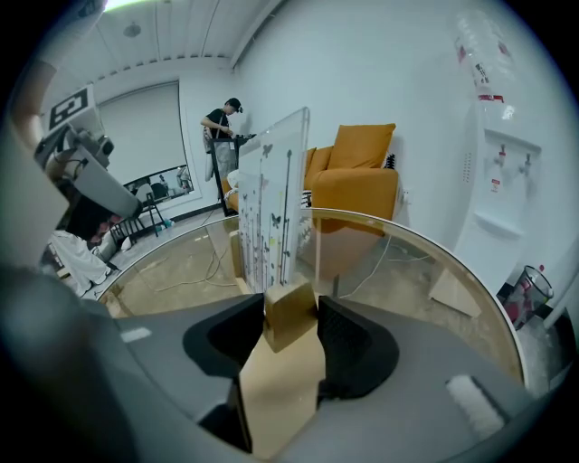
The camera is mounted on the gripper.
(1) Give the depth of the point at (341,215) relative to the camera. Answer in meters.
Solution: I'd say 0.325 meters.
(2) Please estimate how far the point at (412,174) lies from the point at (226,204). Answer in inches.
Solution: About 70.3 inches, straight-line.
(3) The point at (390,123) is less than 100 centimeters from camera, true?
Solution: yes
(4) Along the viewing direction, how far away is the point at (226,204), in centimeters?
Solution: I'd estimate 159.0 centimeters.
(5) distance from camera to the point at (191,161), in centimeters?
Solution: I'd estimate 179.2 centimeters.
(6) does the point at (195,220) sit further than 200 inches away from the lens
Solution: no
